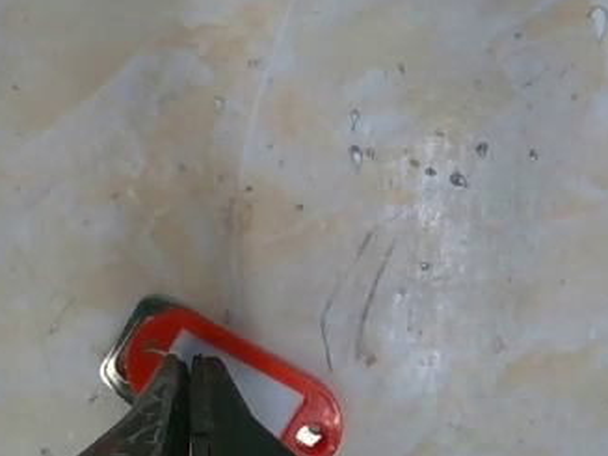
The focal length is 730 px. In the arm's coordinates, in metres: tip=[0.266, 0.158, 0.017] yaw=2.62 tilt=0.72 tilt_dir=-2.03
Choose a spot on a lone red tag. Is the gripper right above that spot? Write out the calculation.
Lone red tag: pixel (261, 386)
Where the gripper would land: (197, 360)
Error right in the image: about 0.013 m
Error up in the image: about -0.005 m
Image right, in the arm's axes = (cos(yaw), sin(yaw)) = (cos(2.62), sin(2.62)) = (-0.867, 0.498)
Image up, in the arm's axes = (-sin(yaw), cos(yaw)) = (-0.498, -0.867)
Move = error right * image right + error up * image up = 0.013 * (-0.867, 0.498) + (-0.005) * (-0.498, -0.867) = (-0.009, 0.011) m
Target = tip + move = (0.266, 0.158) + (-0.009, 0.011) = (0.257, 0.169) m
Distance to move = sqrt((-0.009)^2 + 0.011^2) = 0.014 m
Lined up (within 0.02 m)? 0.014 < 0.02, so yes
